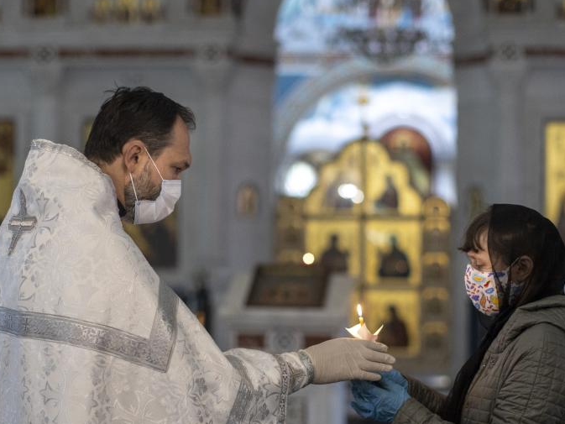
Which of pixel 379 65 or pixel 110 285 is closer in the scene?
pixel 110 285

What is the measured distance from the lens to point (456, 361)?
1235cm

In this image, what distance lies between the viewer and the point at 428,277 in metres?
12.7

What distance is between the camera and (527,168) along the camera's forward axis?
1157 cm

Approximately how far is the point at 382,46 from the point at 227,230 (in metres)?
2.82

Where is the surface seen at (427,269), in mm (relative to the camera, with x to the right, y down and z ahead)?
(1739, 683, 12677)

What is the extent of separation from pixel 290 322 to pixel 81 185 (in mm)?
3956

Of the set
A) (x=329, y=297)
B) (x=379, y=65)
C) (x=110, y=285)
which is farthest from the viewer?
(x=379, y=65)

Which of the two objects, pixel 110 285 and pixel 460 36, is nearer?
pixel 110 285

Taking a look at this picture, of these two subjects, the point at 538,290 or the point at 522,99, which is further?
the point at 522,99

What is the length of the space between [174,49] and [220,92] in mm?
688

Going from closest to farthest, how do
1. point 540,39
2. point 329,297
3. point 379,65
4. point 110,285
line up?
point 110,285 < point 329,297 < point 540,39 < point 379,65

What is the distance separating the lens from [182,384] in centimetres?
256

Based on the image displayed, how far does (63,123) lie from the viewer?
39.8 ft

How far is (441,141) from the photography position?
1978 centimetres

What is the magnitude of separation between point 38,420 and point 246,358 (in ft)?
1.79

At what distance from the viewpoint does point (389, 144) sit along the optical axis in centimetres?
1971

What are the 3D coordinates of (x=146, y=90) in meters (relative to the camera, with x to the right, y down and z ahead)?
(-0.35, -0.32, 2.78)

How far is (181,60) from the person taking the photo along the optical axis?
11.8m

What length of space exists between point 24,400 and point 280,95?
17601mm

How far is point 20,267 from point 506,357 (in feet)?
4.01

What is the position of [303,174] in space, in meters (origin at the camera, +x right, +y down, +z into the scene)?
(0.40, -0.71, 20.02)

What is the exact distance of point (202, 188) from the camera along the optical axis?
39.2 feet
